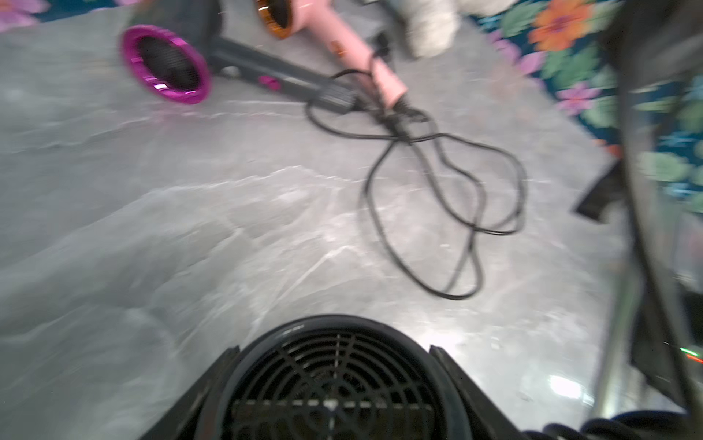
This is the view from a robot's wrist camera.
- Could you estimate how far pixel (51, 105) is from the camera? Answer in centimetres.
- 23.8 cm
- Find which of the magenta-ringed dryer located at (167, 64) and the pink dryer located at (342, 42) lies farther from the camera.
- the pink dryer
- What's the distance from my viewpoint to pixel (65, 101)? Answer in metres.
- 0.243 m
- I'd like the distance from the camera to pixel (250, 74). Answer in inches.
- 11.1 in
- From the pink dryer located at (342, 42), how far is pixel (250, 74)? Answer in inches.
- 5.2 in
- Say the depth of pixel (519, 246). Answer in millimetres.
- 338 mm
